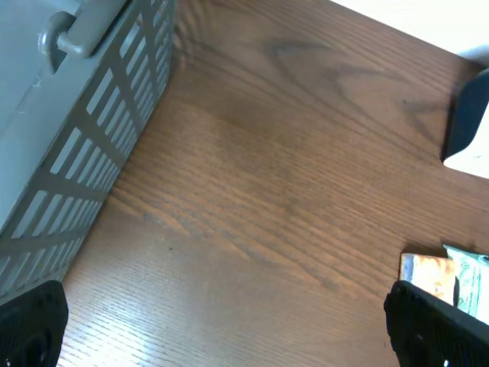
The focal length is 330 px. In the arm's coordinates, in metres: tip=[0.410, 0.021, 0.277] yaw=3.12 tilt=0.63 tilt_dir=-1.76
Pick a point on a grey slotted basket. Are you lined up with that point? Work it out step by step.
Grey slotted basket: pixel (72, 158)
Where the gripper would land, going straight down: (192, 255)
Error right in the image ~ -0.073 m
Error up in the image ~ 0.061 m
Image right, in the arm's axes = (cos(yaw), sin(yaw)) = (cos(3.12), sin(3.12)) = (-1.000, 0.022)
Image up, in the arm's axes = (-sin(yaw), cos(yaw)) = (-0.022, -1.000)
Move = error right * image right + error up * image up = -0.073 * (-1.000, 0.022) + 0.061 * (-0.022, -1.000) = (0.072, -0.063) m
Target = tip + move = (0.410, 0.021) + (0.072, -0.063) = (0.482, -0.042) m
Length of the move = sqrt(0.072**2 + (-0.063)**2) = 0.096 m
Lined up (within 0.02 m)? 0.096 >= 0.02, so no
